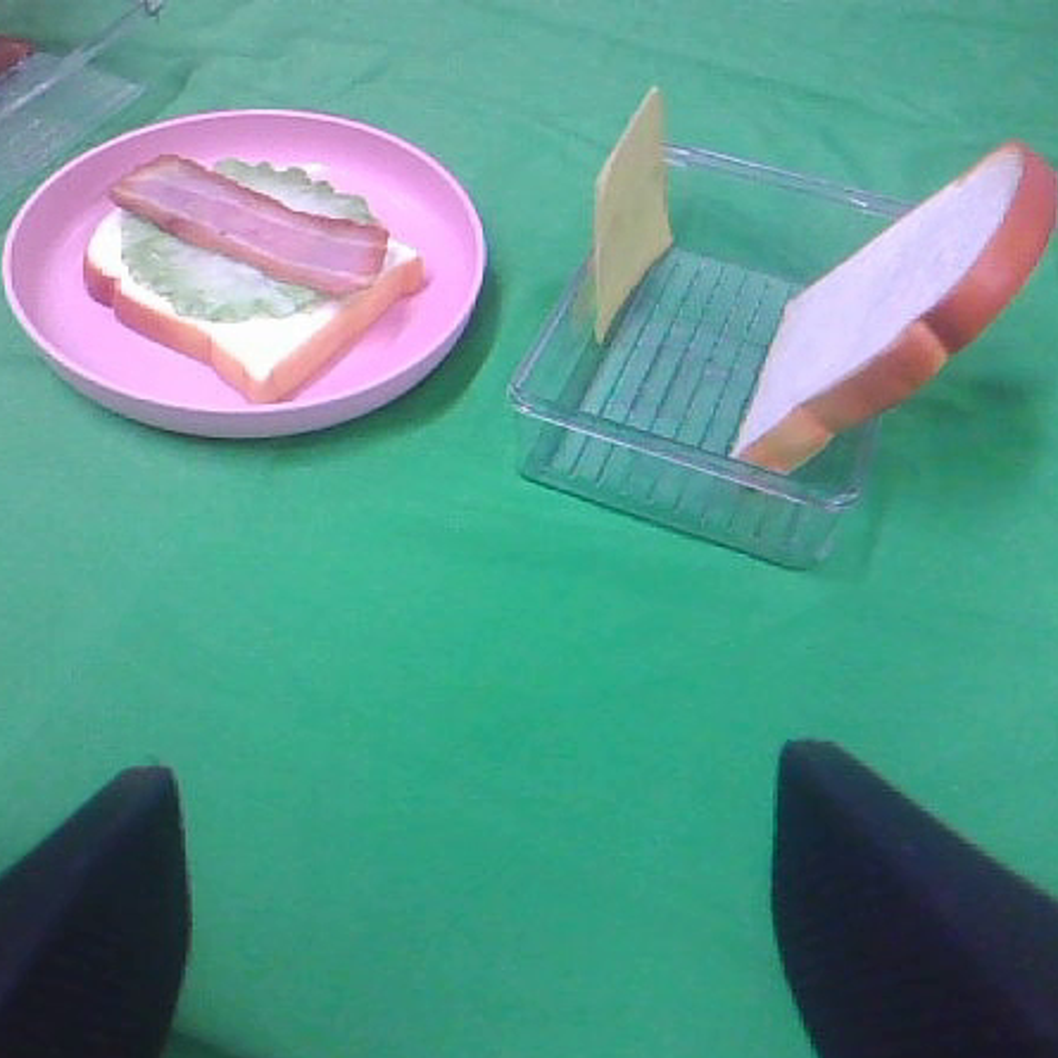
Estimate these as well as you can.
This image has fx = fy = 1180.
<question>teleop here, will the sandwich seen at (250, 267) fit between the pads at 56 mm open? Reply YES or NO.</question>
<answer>NO.</answer>
